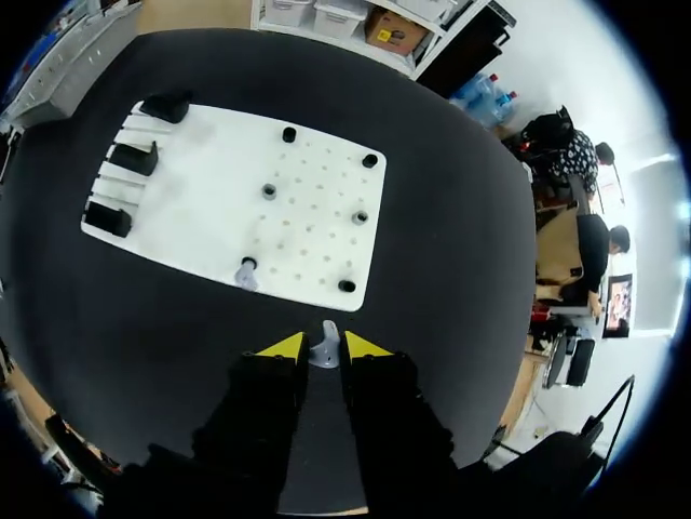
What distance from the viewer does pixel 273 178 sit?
0.184 metres

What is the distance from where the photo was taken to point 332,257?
19.2 cm

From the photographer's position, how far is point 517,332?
273 mm

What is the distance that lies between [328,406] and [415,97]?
389 millimetres

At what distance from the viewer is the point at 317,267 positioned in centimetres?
18.8

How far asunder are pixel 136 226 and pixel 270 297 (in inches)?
5.54

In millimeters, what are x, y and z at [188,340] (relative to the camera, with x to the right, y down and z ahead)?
(-123, 75, 157)

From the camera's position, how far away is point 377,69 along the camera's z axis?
9.51 inches

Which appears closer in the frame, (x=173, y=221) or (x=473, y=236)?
(x=173, y=221)

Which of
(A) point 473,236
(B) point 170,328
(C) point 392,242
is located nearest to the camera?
(B) point 170,328

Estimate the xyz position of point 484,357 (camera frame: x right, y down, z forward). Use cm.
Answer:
(21.3, 14.7, 24.3)

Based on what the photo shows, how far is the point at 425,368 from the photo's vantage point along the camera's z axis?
214 millimetres

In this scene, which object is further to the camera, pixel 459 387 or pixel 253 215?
pixel 459 387

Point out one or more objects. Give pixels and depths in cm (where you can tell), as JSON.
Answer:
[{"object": "small pale earbud", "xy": [327, 342]}, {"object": "white board", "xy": [313, 207], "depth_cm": 19.1}]

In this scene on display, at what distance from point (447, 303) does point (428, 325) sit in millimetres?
36

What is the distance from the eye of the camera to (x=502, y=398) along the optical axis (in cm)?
25.7

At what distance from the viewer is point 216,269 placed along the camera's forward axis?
0.166 meters

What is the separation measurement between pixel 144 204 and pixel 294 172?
143 millimetres
